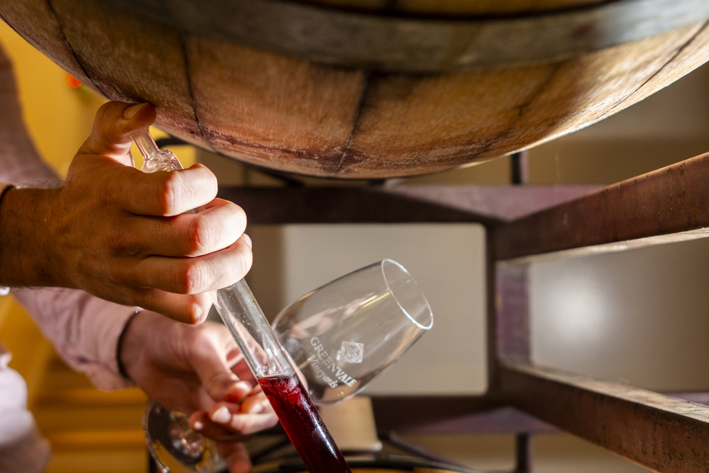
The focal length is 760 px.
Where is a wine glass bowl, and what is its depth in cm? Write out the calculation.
Location: (353, 328)
Opposite edges: (296, 366), (418, 285)
Span in the image = √((418 − 296)² + (366 − 285)²) = 146 px
Real span ≈ 9.6 cm
Depth = focal length × real span ÷ span in the image = 760 × 9.6 ÷ 146 = 50.0 cm
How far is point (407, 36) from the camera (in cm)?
25.3
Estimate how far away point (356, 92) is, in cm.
28.0
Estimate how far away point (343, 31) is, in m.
0.252
